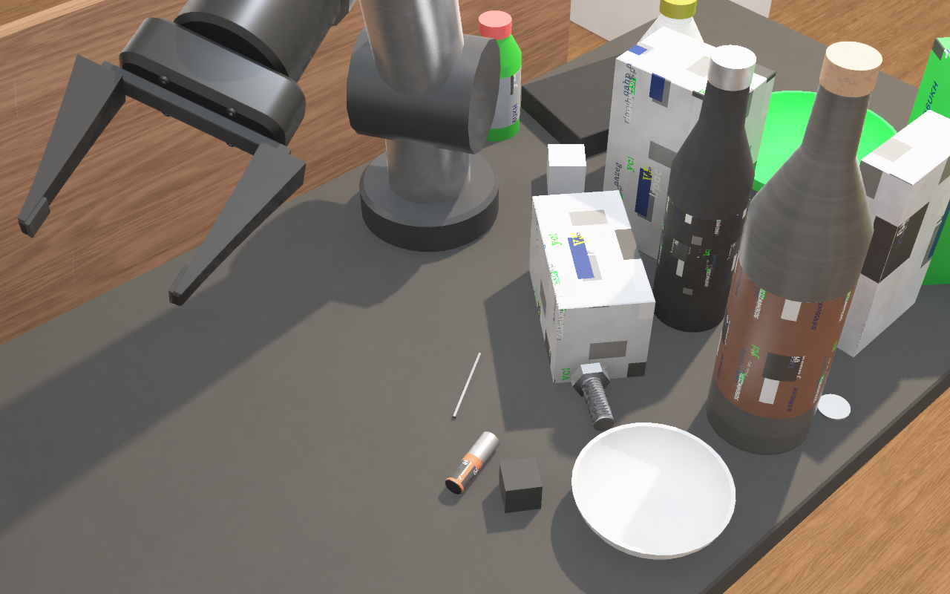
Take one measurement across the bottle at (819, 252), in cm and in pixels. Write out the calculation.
True span ~ 7.4 cm
Endpoints: (744, 228), (862, 266)
Apparent span = sqrt((862 - 744)**2 + (266 - 228)**2) = 124 px
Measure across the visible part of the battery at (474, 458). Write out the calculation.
True span ~ 5.2 cm
Endpoints: (450, 491), (494, 434)
Apparent span = sqrt((494 - 450)**2 + (491 - 434)**2) = 72 px
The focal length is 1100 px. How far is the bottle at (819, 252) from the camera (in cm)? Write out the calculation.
Distance from the camera = focal length * true span / apparent span = 1100 * 7.4 / 124 = 65.6 cm
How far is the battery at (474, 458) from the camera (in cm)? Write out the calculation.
Distance from the camera = focal length * true span / apparent span = 1100 * 5.2 / 72 = 79.4 cm
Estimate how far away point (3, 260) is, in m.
1.096
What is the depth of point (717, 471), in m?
0.742
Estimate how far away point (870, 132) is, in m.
1.020
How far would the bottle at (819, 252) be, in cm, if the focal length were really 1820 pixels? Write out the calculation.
Distance from the camera = focal length * true span / apparent span = 1820 * 7.4 / 124 = 108.6 cm
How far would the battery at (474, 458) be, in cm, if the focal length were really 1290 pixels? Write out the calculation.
Distance from the camera = focal length * true span / apparent span = 1290 * 5.2 / 72 = 93.2 cm
